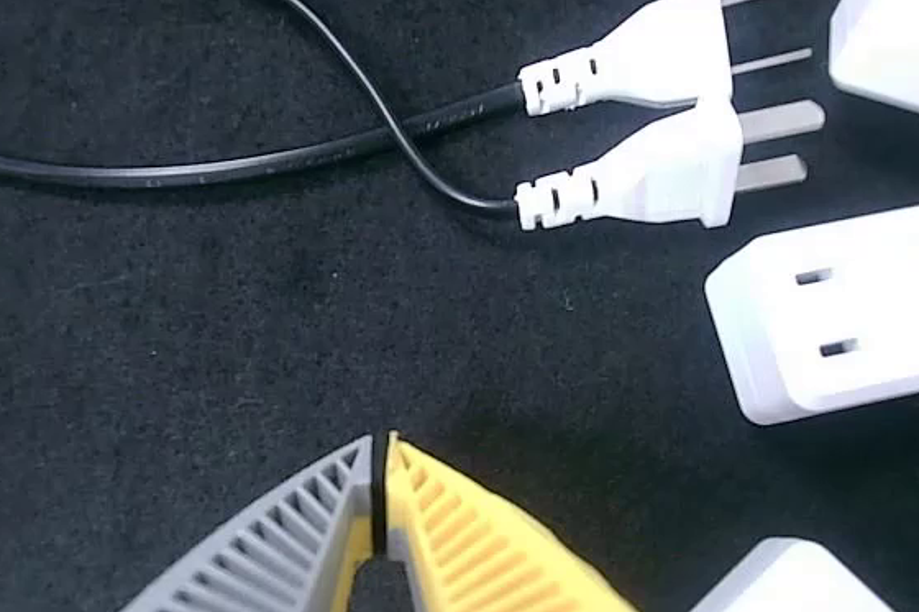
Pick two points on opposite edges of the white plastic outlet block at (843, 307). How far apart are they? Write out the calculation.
Real size ≈ 2.9 cm
Edges: (827, 224), (863, 404)
Apparent size = √((863 - 827)² + (404 - 224)²) = 184 px
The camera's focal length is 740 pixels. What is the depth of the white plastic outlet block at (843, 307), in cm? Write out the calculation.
Depth = focal length × real size / apparent size = 740 × 2.9 / 184 = 11.7 cm
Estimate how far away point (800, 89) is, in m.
0.149
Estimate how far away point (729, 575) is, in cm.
12.7
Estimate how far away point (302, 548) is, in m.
0.098
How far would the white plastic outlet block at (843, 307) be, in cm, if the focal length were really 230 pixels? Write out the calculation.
Depth = focal length × real size / apparent size = 230 × 2.9 / 184 = 3.6 cm
